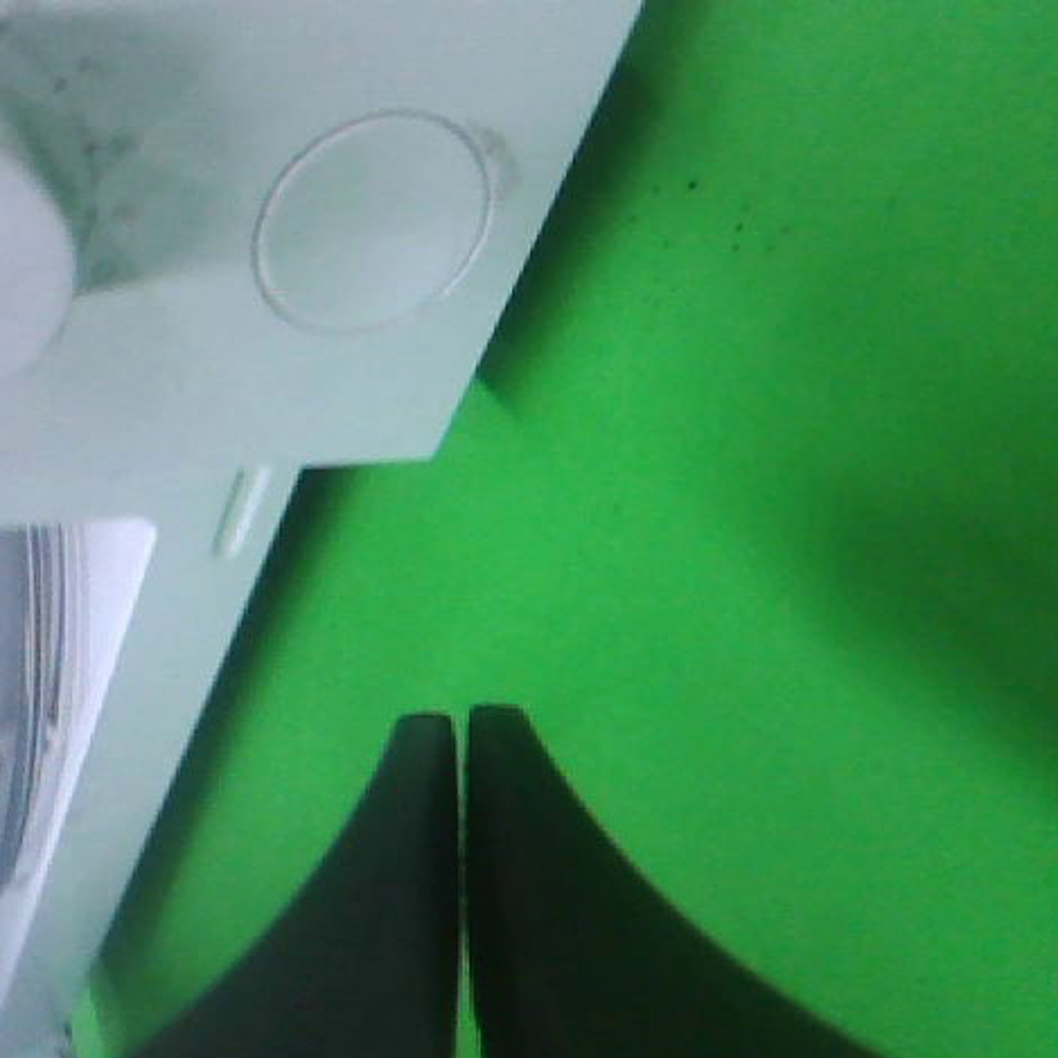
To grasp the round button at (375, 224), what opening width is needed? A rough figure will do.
3 cm

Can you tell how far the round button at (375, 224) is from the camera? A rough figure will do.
14 cm

